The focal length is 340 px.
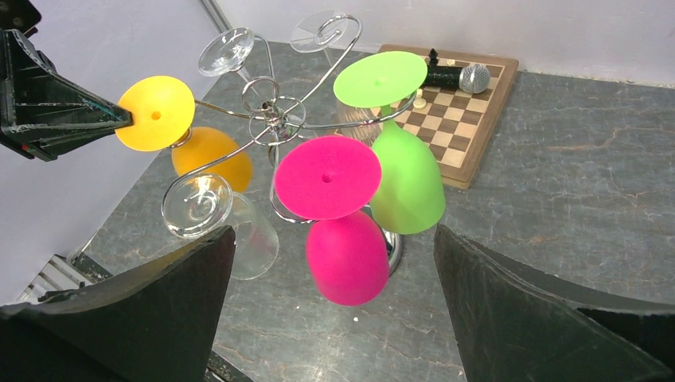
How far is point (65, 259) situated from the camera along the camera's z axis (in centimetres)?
77.6

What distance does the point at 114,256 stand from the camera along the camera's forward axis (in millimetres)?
725

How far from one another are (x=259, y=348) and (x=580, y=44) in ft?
2.431

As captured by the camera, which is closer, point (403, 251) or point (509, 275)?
point (509, 275)

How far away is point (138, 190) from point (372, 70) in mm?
729

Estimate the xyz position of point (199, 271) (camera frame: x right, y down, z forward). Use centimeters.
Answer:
(-4.4, 2.6, 11.2)

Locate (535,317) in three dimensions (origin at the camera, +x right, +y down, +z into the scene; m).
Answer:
(0.043, 0.027, 0.074)

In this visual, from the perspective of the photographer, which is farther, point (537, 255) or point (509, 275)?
point (537, 255)

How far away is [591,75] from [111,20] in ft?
3.211

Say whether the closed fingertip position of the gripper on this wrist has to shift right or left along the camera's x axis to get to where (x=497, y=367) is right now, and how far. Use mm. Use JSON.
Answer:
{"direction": "right", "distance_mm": 44}

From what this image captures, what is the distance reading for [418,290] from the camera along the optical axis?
0.514m

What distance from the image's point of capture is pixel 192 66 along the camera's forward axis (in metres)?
0.950

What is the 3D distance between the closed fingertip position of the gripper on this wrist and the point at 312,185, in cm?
9.5

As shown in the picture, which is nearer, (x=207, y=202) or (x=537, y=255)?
(x=207, y=202)

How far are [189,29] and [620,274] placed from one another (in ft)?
3.437

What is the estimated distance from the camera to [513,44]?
0.643 m

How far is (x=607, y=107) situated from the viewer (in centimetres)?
57.2

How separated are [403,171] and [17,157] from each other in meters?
0.780

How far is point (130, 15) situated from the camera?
0.778 m

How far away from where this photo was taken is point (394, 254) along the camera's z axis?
0.548 metres

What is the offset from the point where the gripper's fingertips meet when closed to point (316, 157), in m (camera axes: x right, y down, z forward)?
(-0.013, -0.043, 0.106)

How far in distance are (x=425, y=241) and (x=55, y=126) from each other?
0.479 m

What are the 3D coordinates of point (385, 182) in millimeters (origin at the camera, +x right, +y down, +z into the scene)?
(47, -9, 324)

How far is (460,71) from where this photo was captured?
24.20 inches

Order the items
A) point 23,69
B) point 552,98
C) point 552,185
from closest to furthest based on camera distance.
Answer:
point 23,69 < point 552,185 < point 552,98

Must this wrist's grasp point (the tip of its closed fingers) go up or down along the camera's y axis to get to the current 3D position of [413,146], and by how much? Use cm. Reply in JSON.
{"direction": "up", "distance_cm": 5.9}

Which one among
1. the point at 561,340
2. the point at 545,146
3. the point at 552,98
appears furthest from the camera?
the point at 552,98
